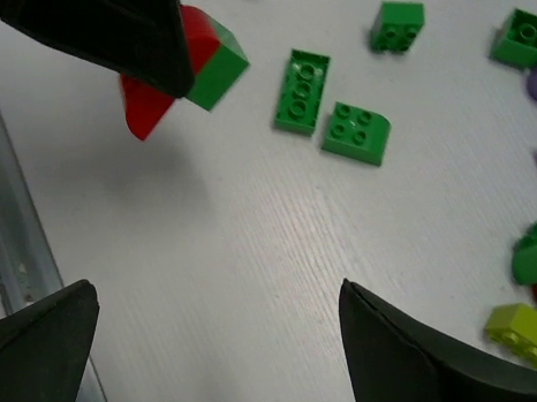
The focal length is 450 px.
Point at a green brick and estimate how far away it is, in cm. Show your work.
Position in the image: (399, 22)
Edges: (396, 52), (398, 2)
Span in pixels = sqrt((398 - 396)^2 + (52 - 2)^2) = 50 px
True span ≈ 3.7 cm
Depth = focal length * true span / span in pixels = 450 * 3.7 / 50 = 33.3 cm
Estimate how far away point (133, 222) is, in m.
0.331
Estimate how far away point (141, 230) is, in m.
0.330
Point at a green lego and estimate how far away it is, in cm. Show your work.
Position in the image: (357, 131)
Edges: (329, 125), (386, 142)
Span in pixels = sqrt((386 - 329)^2 + (142 - 125)^2) = 59 px
True span ≈ 4.5 cm
Depth = focal length * true span / span in pixels = 450 * 4.5 / 59 = 34.3 cm
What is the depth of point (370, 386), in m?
0.118
